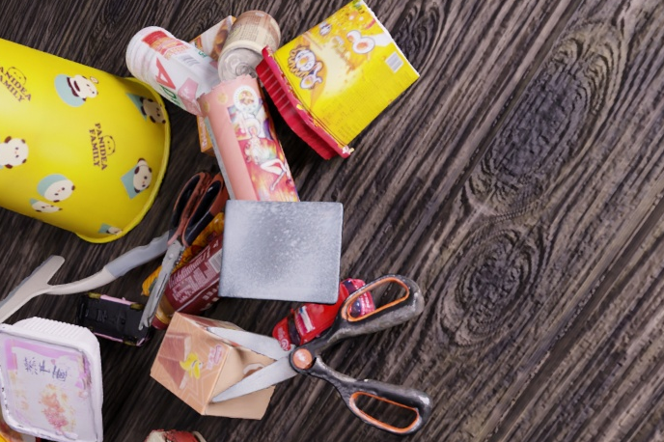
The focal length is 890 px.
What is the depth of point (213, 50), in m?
1.044
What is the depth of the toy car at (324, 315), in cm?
89.0
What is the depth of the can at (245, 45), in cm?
97.4
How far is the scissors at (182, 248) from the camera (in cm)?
100.4
